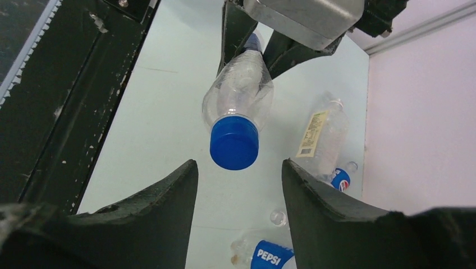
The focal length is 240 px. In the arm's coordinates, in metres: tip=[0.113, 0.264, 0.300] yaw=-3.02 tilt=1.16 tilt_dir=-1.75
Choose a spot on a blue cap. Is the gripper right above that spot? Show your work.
Blue cap: pixel (233, 141)
Spot straight below the gripper: (238, 163)
Gap right in the picture ≈ -0.010 m
Gap up in the picture ≈ 0.011 m
Picture right, in the arm's axes = (cos(yaw), sin(yaw)) = (cos(-3.02), sin(-3.02)) = (-0.993, -0.121)
Picture up, in the arm's axes = (-sin(yaw), cos(yaw)) = (0.121, -0.993)
Move = gap right · picture right + gap up · picture up = -0.010 · (-0.993, -0.121) + 0.011 · (0.121, -0.993) = (0.011, -0.010) m
Goal = tip + move = (0.113, 0.264) + (0.011, -0.010) = (0.124, 0.254) m
Length of the move = √(0.011² + (-0.010)²) = 0.015 m
Lined up (within 0.02 m)? 0.015 < 0.02, so yes
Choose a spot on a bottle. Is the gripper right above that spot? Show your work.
Bottle: pixel (238, 96)
Spot straight below the gripper: (238, 163)
Gap right in the picture ≈ 0.003 m
Gap up in the picture ≈ 0.045 m
Picture right, in the arm's axes = (cos(yaw), sin(yaw)) = (cos(-3.02), sin(-3.02)) = (-0.993, -0.121)
Picture up, in the arm's axes = (-sin(yaw), cos(yaw)) = (0.121, -0.993)
Move = gap right · picture right + gap up · picture up = 0.003 · (-0.993, -0.121) + 0.045 · (0.121, -0.993) = (0.002, -0.045) m
Goal = tip + move = (0.113, 0.264) + (0.002, -0.045) = (0.115, 0.219) m
Length of the move = √(0.002² + (-0.045)²) = 0.045 m
Lined up (within 0.02 m)? 0.045 ≥ 0.02, so no
